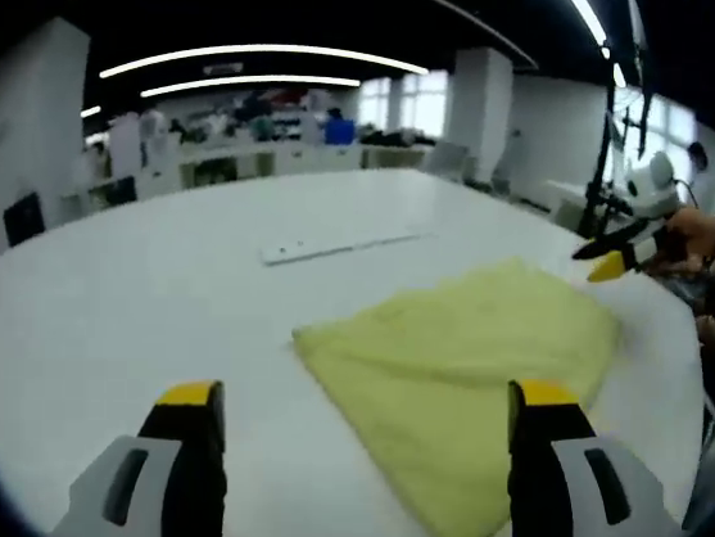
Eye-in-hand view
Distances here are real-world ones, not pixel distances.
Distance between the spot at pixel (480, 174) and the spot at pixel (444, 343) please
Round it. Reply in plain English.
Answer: The spot at pixel (444, 343) lies at a distance from the spot at pixel (480, 174) of about 416 centimeters.
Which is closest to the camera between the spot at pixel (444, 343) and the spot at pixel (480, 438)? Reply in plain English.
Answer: Of the spot at pixel (480, 438) and the spot at pixel (444, 343), the one nearer the lens is the spot at pixel (480, 438).
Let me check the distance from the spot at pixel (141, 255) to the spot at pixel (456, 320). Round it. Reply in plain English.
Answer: A string stretched from the spot at pixel (141, 255) to the spot at pixel (456, 320) would measure 50 centimeters.
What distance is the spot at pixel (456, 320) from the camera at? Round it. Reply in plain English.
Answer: The camera is separated from the spot at pixel (456, 320) by 26 centimeters.
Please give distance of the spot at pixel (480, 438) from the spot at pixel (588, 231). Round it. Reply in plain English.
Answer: In the real scene, the spot at pixel (480, 438) and the spot at pixel (588, 231) are separated by 95 centimeters, point to point.
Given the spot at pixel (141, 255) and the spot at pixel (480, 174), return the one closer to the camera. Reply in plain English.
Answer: Of the spot at pixel (141, 255) and the spot at pixel (480, 174), the camera is closer to the spot at pixel (141, 255).
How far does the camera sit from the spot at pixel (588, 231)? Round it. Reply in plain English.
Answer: The photo places the spot at pixel (588, 231) at a depth of 70 centimeters.
